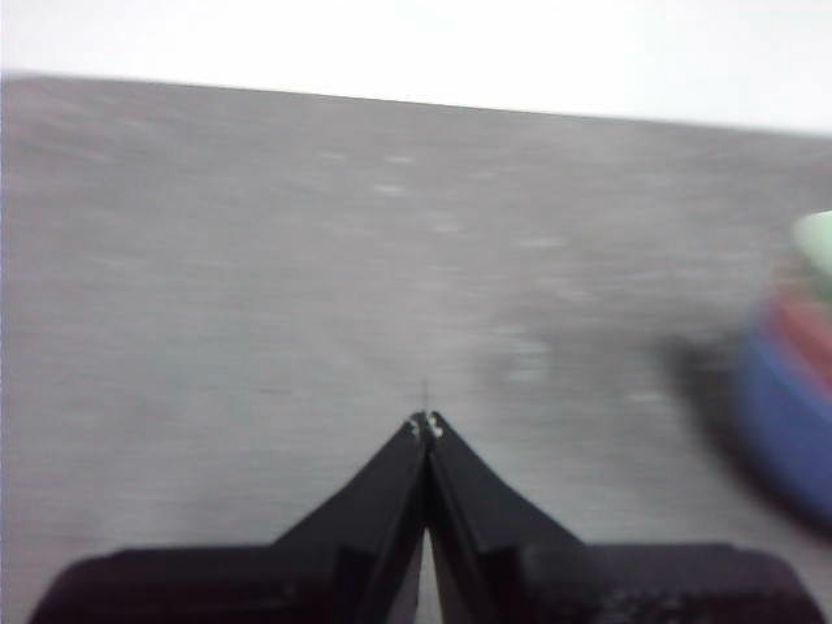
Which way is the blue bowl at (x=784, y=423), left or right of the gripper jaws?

right

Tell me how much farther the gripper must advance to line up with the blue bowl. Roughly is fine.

0.11 metres

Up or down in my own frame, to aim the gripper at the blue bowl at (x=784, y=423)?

down

